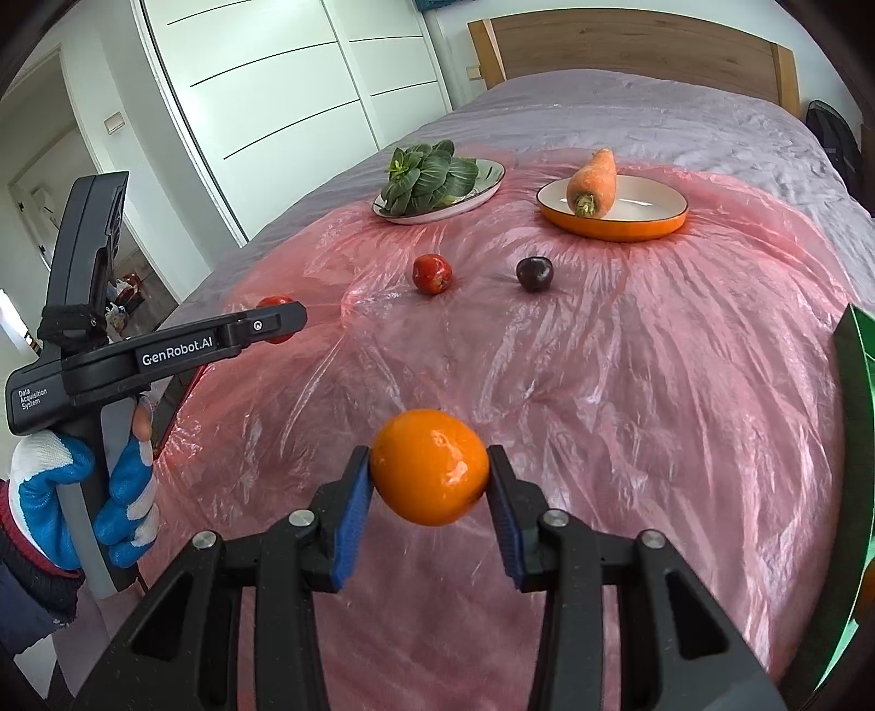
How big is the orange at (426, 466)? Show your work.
Actual size ≈ 3.7 cm
Edges: (388, 505), (467, 426)
Size in pixels = √((467 - 388)² + (505 - 426)²) = 112 px
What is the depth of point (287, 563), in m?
0.060
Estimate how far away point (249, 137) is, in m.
0.766
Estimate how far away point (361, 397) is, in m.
0.215
